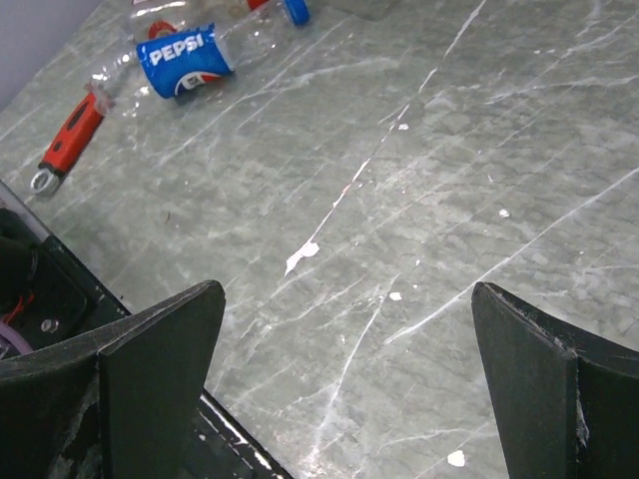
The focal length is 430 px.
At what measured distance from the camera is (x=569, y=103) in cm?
30.1

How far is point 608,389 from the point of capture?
0.205 ft

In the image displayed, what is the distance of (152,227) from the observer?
415 millimetres

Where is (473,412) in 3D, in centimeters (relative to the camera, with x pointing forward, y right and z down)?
(25.1, 9.2, 10.4)

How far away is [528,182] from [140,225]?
1.117 feet

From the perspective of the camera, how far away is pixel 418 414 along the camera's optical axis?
0.862 ft

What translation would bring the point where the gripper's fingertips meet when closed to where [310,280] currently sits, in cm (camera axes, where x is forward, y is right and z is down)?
(18.0, -1.6, 1.3)

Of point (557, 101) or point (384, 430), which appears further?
point (557, 101)

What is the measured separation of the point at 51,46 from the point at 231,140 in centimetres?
38.2

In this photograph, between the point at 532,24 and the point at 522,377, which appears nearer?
the point at 522,377

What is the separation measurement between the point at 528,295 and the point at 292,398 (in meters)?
0.172

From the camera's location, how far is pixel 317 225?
0.346 meters

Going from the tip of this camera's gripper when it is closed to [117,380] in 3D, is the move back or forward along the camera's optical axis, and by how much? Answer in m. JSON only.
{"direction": "back", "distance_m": 0.057}

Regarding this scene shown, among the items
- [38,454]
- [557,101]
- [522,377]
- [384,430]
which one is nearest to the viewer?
[38,454]

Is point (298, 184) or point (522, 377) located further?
point (298, 184)

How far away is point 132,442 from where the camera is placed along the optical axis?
9.8cm

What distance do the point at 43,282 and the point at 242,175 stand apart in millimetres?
213

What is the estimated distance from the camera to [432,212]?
311 millimetres

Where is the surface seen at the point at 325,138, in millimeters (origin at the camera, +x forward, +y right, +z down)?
(376, 6, -88)

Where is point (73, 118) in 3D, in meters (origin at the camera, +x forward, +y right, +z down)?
(0.506, -0.271, -0.134)

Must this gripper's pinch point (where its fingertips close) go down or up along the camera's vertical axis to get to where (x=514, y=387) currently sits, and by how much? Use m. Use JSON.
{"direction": "down", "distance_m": 0.019}

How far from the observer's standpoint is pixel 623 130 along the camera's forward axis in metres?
0.278

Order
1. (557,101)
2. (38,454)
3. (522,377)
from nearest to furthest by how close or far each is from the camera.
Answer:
(38,454)
(522,377)
(557,101)

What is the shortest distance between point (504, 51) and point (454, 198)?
0.139m

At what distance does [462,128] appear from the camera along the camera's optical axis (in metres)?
0.328

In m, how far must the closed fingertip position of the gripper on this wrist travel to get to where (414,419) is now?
0.155

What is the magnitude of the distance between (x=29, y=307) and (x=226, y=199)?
0.685 feet
